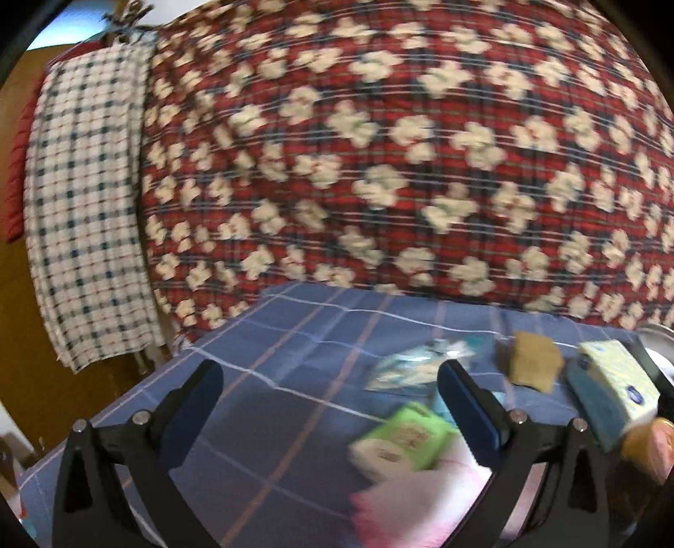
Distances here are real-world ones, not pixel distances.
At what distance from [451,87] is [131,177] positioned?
2.533ft

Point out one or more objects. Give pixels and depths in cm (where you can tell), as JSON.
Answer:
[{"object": "tan sponge", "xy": [533, 363], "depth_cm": 19.2}, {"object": "blue plaid sheet", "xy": [270, 337], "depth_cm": 31.8}, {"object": "yellow tissue pack", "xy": [615, 380]}, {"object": "checked cloth", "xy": [84, 202]}, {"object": "green packet", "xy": [405, 439], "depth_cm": 15.1}]

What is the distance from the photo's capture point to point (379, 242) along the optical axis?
407mm

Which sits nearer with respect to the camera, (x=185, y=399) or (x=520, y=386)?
(x=185, y=399)

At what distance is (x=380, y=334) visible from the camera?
324 mm

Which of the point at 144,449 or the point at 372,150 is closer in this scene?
the point at 144,449

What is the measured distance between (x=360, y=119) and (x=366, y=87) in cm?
5.8

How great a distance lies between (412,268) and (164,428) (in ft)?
1.305

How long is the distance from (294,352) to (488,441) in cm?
24.9

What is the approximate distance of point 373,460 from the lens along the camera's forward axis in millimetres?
139

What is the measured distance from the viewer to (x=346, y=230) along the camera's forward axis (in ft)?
1.384

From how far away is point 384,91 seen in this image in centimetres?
29.5

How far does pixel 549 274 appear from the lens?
1.005 ft

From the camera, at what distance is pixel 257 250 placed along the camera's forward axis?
0.539 meters

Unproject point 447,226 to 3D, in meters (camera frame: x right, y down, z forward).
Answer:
(0.175, -0.092, 0.346)

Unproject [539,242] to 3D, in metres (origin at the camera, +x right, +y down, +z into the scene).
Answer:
(0.324, -0.071, 0.295)

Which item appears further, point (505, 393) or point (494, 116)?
point (494, 116)

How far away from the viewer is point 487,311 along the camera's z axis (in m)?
0.361
